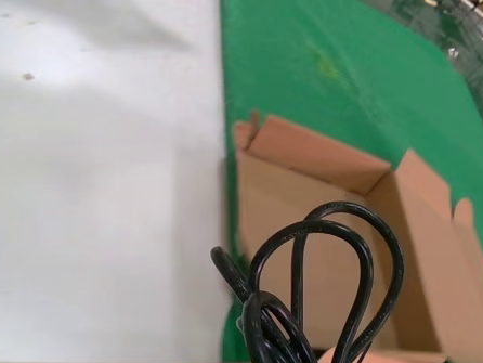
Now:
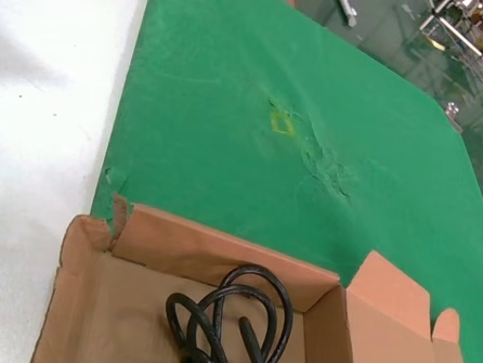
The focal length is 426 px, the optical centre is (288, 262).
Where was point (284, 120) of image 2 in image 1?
[328, 67]
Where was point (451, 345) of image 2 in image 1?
[467, 227]
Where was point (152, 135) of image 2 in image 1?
[248, 80]
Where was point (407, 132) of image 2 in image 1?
[419, 74]
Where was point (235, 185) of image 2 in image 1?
[306, 113]
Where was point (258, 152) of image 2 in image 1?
[316, 90]
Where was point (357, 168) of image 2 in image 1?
[385, 101]
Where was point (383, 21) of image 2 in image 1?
out of view
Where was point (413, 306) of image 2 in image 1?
[438, 193]
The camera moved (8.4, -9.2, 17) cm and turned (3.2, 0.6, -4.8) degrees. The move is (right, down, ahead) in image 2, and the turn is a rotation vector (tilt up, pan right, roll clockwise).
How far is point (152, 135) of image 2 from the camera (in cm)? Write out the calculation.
Same point in image 1: (248, 80)
Lens distortion: small
Corrected for the turn = (248, 80) rotated by (-3.2, -0.6, 4.8) degrees = (258, 105)
Shift in x = 258 - 152 = 106 px
Pixels from centre = 258 - 288 = -30 px
Depth = (focal length × move right - pixels from centre × move ahead) / shift = (426 × 8.4 - (-30) × 17) / 106 = (3578.4 - (-510)) / 106 = 4088.4 / 106 = 38.6 cm
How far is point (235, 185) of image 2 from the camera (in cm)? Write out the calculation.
Same point in image 1: (306, 113)
Lens distortion: small
Corrected for the turn = (306, 113) rotated by (-3.2, -0.6, 4.8) degrees = (312, 141)
Shift in x = 312 - 235 = 77 px
Pixels from centre = 312 - 288 = 24 px
Depth = (focal length × move right - pixels from centre × move ahead) / shift = (426 × 8.4 - 24 × 17) / 77 = (3578.4 - 408) / 77 = 3170.4 / 77 = 41.2 cm
